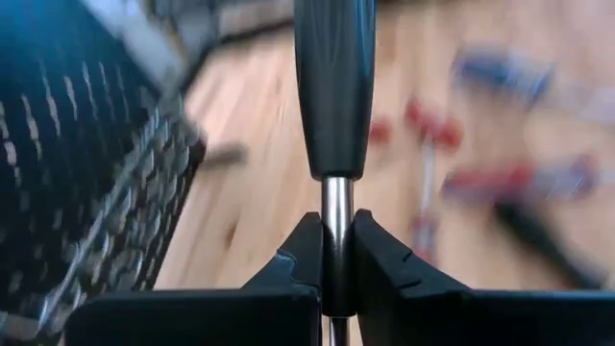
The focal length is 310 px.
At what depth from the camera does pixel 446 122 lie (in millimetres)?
344

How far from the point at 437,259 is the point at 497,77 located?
236 millimetres

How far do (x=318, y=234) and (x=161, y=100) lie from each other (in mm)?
347

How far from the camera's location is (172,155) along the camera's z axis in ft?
1.199

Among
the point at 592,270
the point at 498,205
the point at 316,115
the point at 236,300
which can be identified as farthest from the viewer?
the point at 498,205

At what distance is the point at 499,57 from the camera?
1.239 ft

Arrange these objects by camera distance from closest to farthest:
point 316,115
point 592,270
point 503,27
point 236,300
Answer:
point 236,300
point 316,115
point 592,270
point 503,27

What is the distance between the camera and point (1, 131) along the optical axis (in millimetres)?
219

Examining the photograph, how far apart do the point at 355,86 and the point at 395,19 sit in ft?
1.632

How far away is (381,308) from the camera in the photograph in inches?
2.63

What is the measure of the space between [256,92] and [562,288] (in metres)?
0.466

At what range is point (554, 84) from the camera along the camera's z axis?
12.79 inches

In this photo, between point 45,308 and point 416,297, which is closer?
point 416,297

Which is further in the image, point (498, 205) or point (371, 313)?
point (498, 205)

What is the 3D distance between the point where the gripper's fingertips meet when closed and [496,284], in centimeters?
18.9

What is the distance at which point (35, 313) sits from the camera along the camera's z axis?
0.218 metres

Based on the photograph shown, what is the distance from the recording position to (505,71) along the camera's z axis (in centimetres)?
35.8

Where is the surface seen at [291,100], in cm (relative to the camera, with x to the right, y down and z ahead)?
(-2.8, -11.5, 47.5)

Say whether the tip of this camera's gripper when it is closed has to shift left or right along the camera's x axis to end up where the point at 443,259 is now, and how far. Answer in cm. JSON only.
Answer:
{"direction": "right", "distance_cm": 10.0}

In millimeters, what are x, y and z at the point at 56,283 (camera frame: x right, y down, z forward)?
(-193, 81, 234)

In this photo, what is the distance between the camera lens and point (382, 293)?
6.5cm

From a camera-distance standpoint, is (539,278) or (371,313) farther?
(539,278)

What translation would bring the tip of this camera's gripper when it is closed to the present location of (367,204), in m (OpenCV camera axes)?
(0.048, 0.009, 0.205)

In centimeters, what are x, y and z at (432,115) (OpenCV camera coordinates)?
(14.1, -6.9, 35.7)

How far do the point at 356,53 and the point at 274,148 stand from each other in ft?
1.083

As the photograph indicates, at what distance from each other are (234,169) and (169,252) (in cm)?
13.0

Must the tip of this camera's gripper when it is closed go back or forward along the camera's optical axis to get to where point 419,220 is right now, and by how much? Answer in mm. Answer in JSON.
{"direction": "forward", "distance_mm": 169}
